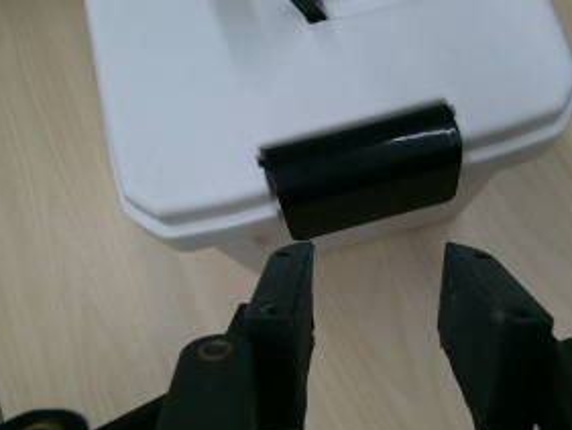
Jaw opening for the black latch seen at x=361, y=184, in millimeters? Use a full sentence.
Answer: A gripper closing on the black latch seen at x=361, y=184 needs an opening of about 37 mm.
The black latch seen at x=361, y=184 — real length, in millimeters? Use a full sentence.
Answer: Judging from the image, the black latch seen at x=361, y=184 is about 66 mm long.
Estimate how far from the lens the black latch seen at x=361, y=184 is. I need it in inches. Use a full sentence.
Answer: In this image, the depth of the black latch seen at x=361, y=184 is roughly 6.1 in.
